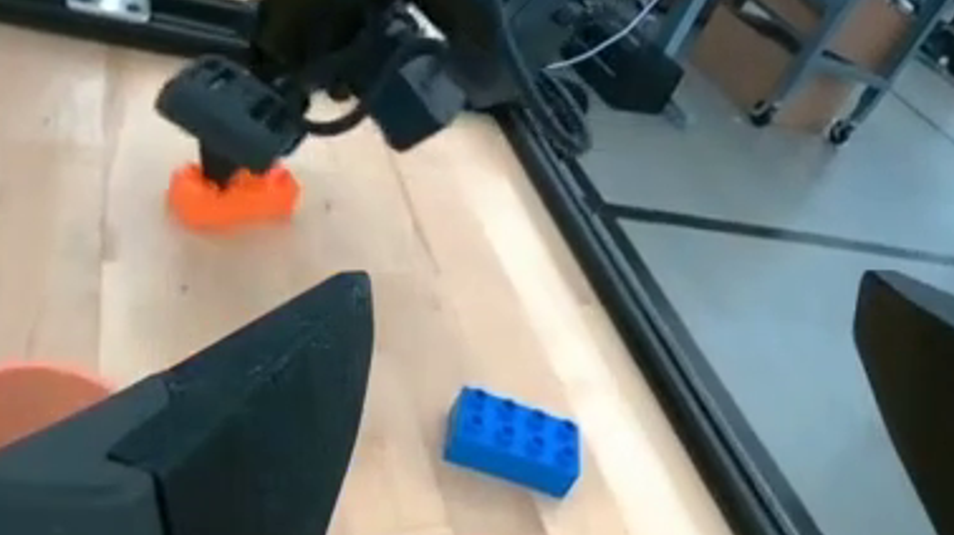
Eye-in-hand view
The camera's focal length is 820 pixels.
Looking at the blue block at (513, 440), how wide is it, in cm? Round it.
I'd say 3 cm.
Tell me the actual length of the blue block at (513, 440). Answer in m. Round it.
0.06 m.
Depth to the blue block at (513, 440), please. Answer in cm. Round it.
Estimated at 38 cm.
